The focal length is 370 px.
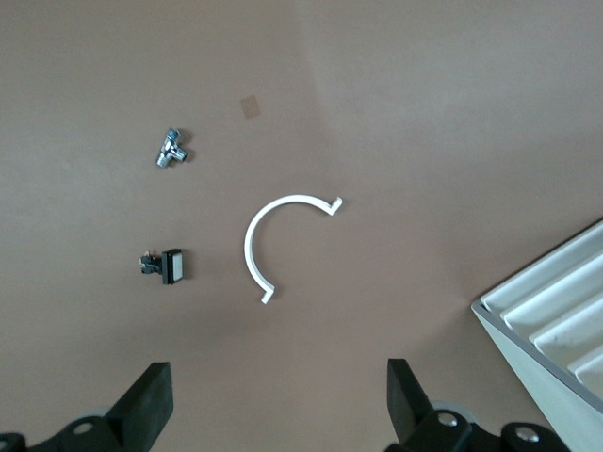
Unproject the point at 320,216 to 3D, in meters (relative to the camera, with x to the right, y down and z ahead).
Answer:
(0.025, -0.022, 0.564)

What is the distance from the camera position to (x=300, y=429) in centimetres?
61.8

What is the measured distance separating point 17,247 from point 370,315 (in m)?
0.57

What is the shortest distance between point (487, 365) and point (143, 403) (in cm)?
61.7

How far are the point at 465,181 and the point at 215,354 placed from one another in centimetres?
48.4

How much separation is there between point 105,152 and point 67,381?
1.277 ft

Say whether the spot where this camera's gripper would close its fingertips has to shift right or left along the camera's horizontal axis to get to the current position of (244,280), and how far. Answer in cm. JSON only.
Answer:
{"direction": "left", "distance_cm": 8.5}

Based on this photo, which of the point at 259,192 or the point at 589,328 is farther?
the point at 259,192

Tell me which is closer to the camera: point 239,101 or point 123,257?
point 239,101

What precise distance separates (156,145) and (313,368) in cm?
43.2

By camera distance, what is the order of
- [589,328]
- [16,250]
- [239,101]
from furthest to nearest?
[16,250], [239,101], [589,328]

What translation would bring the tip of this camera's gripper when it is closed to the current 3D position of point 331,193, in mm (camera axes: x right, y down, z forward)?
(51, -118, 394)

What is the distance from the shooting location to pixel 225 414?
61.4cm

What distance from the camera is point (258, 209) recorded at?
0.56 m

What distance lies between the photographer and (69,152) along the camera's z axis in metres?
0.55

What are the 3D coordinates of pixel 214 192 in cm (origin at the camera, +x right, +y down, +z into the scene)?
(-13.8, -5.8, 55.9)

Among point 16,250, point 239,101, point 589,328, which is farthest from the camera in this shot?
point 16,250

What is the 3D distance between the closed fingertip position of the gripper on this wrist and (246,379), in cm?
48.5

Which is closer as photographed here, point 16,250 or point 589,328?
point 589,328

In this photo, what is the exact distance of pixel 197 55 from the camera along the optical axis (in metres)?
0.53

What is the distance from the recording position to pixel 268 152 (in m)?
0.55

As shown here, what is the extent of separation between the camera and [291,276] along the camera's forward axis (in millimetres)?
578

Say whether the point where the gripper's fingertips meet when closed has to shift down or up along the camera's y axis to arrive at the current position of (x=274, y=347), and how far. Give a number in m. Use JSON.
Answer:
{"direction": "down", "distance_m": 0.129}

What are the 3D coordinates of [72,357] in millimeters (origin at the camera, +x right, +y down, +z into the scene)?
(-386, 211, 600)

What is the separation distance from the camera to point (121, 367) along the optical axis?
23.71 inches

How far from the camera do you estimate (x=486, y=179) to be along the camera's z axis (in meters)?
0.55

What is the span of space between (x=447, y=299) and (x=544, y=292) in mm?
135
